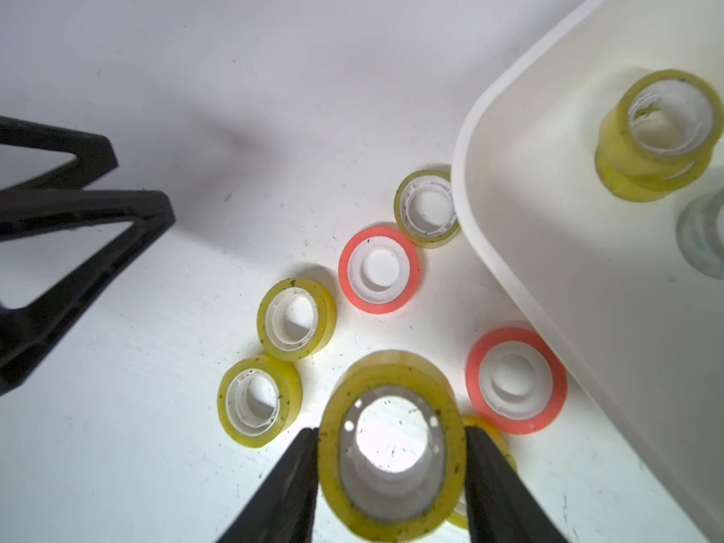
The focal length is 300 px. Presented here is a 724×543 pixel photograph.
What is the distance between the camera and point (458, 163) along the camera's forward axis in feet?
0.412

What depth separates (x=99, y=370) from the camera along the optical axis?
242 mm

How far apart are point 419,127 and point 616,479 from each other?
0.734 feet

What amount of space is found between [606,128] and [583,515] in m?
0.193

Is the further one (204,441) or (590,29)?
(204,441)

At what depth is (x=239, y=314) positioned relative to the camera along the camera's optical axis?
21.9 cm

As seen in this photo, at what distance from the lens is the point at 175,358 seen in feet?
0.747

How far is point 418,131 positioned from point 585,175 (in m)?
0.106

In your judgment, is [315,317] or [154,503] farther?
[154,503]

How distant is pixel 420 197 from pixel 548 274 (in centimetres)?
8.8

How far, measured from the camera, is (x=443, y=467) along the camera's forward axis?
3.10 inches

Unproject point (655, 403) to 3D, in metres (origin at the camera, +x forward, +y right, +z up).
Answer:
(0.150, 0.159, -0.066)

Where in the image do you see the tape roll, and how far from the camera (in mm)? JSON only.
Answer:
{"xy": [390, 373], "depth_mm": 82}

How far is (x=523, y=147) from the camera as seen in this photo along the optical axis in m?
0.181

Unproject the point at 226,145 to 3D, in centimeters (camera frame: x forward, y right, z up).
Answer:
(23.7, -9.9, 8.8)

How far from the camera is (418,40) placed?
209 mm

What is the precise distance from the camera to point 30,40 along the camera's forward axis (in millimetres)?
301

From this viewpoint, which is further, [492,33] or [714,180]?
[492,33]
